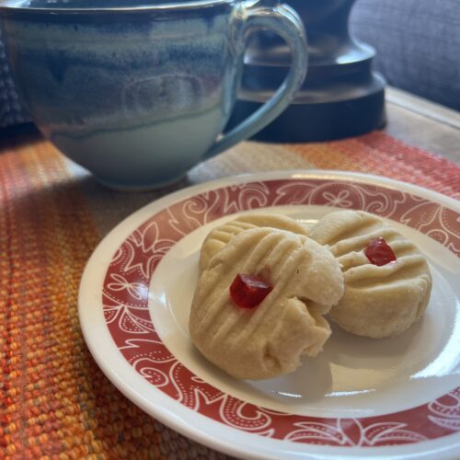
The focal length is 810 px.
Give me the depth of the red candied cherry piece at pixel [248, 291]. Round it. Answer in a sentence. That's 25 cm.
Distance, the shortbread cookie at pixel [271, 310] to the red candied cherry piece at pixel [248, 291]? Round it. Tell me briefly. Roughly 1 cm.
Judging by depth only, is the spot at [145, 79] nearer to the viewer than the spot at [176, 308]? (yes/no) no
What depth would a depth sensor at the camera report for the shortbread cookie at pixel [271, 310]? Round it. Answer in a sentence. The depth is 25 cm.
